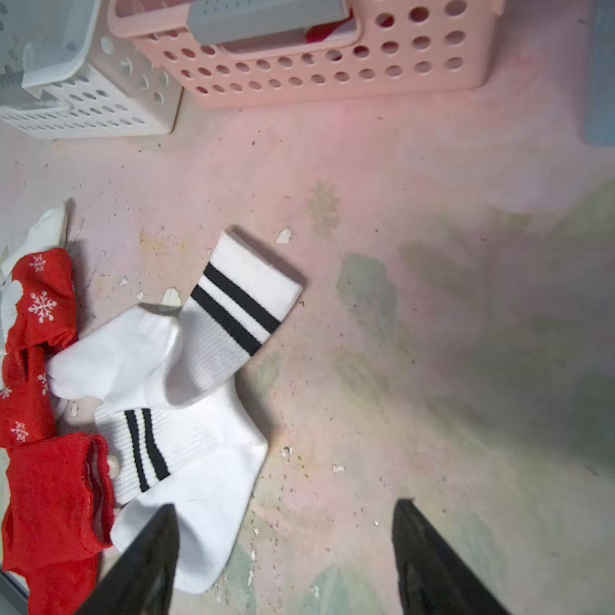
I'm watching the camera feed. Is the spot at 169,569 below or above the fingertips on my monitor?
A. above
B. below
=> B
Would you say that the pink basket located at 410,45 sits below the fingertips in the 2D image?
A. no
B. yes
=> A
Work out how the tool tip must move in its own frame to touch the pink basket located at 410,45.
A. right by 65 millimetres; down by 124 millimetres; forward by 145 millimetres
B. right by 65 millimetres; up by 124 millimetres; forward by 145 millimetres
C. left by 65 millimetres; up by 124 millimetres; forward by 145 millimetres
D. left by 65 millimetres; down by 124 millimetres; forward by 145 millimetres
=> B
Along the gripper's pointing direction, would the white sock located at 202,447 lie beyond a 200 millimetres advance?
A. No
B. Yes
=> A
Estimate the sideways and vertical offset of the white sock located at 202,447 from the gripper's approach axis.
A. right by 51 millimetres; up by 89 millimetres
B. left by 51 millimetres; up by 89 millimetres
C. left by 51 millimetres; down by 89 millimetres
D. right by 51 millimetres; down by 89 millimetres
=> C
